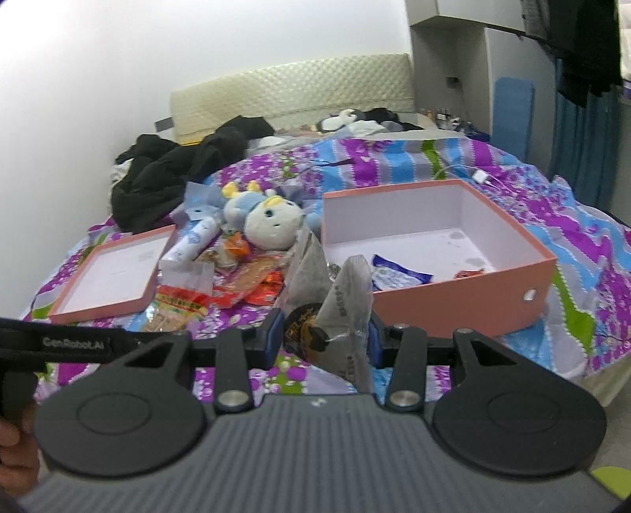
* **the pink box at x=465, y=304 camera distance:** 12.3 inches
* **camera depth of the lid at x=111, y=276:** 25.3 inches
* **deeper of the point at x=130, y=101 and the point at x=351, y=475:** The point at x=130, y=101
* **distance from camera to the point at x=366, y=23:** 69.0 inches
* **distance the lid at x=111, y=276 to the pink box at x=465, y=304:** 31.9 inches
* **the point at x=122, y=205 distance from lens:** 33.8 inches
